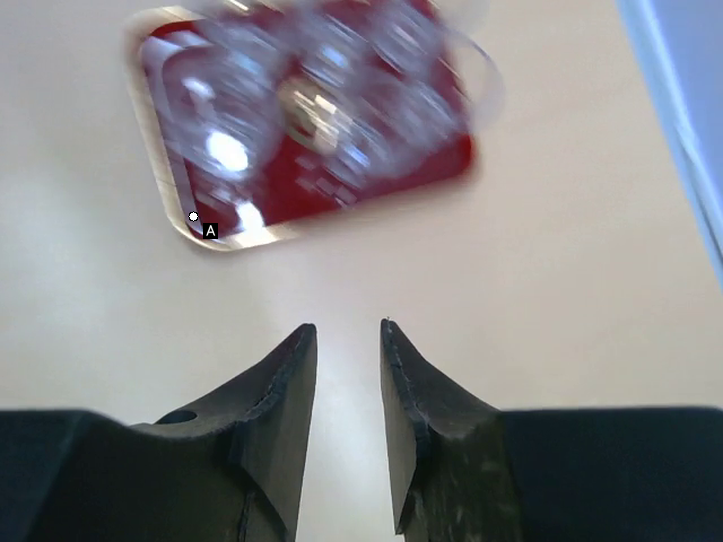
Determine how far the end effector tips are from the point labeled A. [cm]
20.8 cm in a straight line.
